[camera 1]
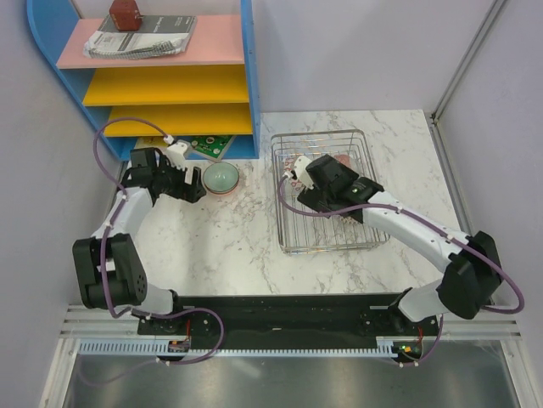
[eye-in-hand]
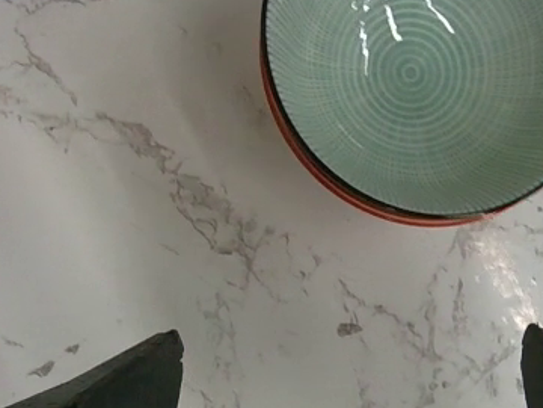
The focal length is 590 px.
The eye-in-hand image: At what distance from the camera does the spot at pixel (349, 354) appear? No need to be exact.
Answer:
The camera is 25 cm from the spot at pixel (349, 354).
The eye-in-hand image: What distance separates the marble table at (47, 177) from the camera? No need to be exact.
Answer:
Around 26 cm.
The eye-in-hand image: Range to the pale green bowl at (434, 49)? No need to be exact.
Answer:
Roughly 23 cm from the viewpoint.
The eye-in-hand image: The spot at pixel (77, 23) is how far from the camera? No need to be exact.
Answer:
It's roughly 26 cm from the lens.
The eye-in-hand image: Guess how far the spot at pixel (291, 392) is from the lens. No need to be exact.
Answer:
25 cm.
